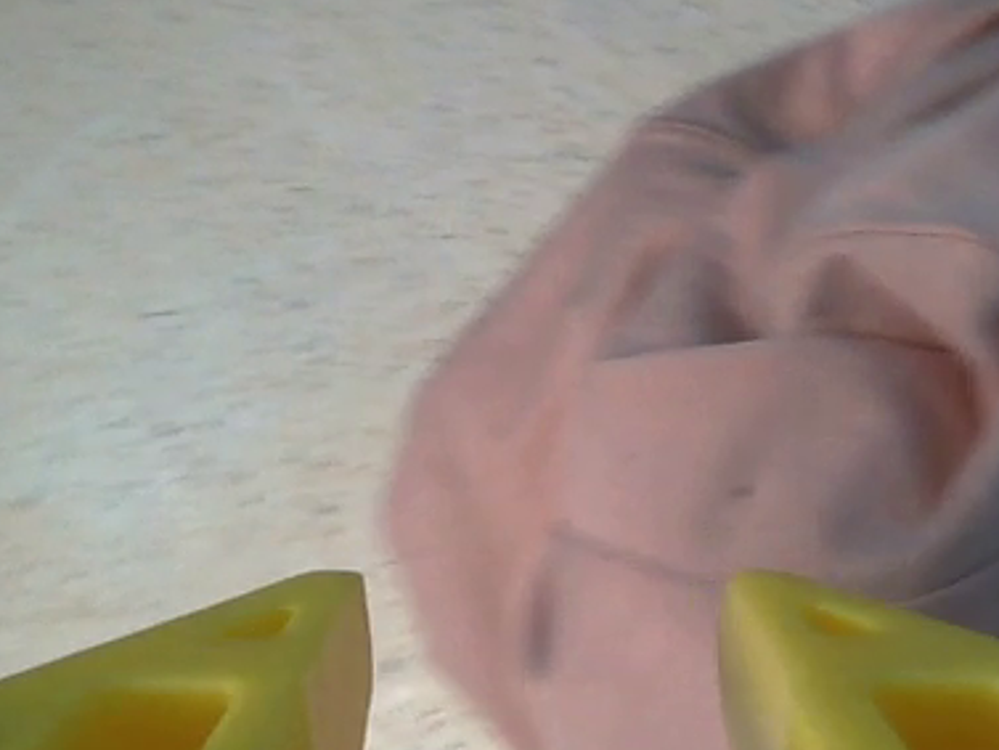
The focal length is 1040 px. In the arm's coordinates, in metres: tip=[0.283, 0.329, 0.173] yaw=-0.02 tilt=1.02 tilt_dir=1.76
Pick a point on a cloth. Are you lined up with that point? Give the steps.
Cloth: pixel (915, 319)
Where the gripper would land, going straight down: (782, 748)
Error right in the image ≈ 0.041 m
Error up in the image ≈ 0.057 m
Image right, in the arm's axes = (cos(yaw), sin(yaw)) = (cos(-0.02), sin(-0.02)) = (1.000, -0.020)
Image up, in the arm's axes = (-sin(yaw), cos(yaw)) = (0.020, 1.000)
Move = error right × image right + error up × image up = 0.041 × (1.000, -0.020) + 0.057 × (0.020, 1.000) = (0.042, 0.056) m
Target = tip + move = (0.283, 0.329) + (0.042, 0.056) = (0.325, 0.385) m
Length of the move = √(0.042² + 0.056²) = 0.070 m
Lined up (within 0.02 m)? 0.070 ≥ 0.02, so no
